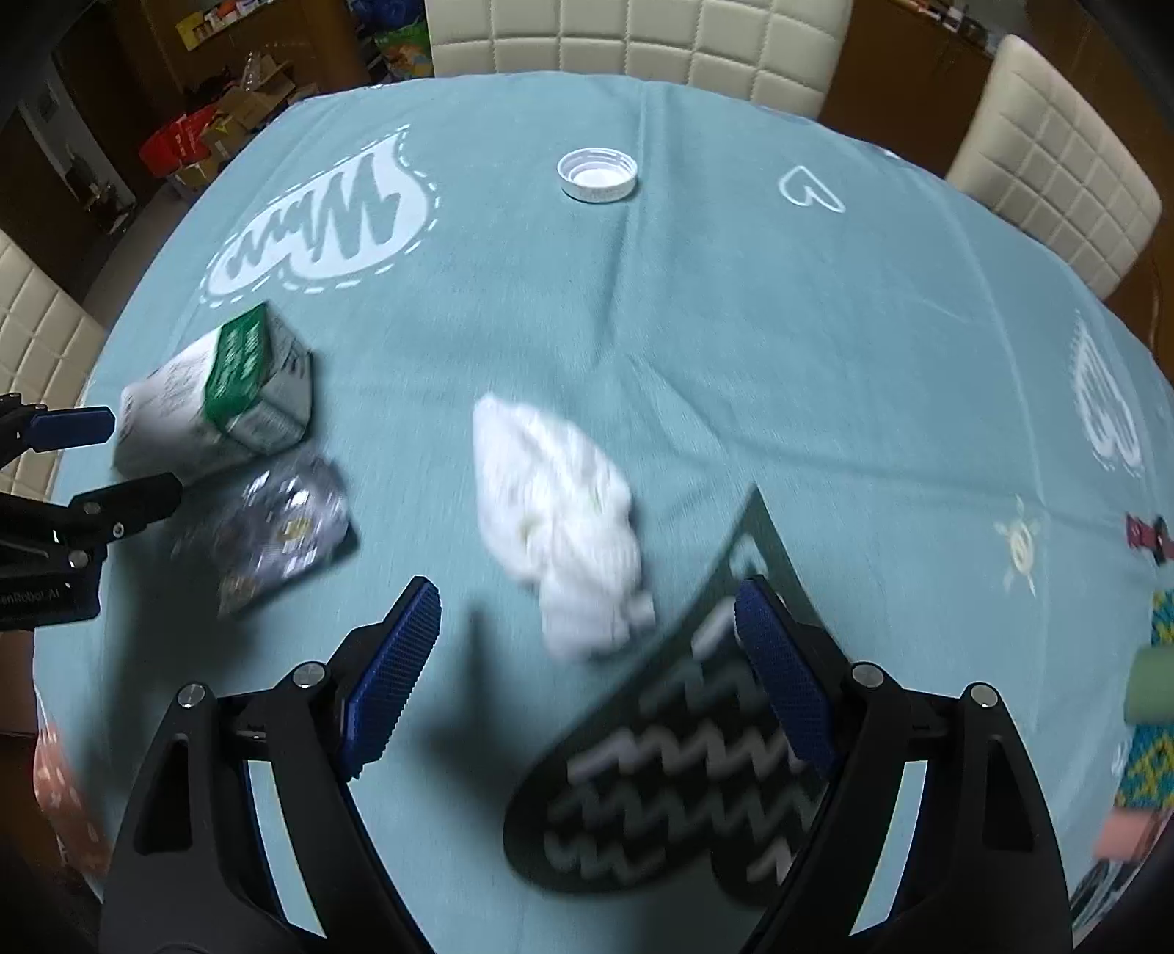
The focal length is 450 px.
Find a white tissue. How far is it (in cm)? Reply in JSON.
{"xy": [552, 498], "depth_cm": 12.7}
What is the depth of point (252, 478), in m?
0.154
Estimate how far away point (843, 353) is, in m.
0.175
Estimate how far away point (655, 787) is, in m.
0.124
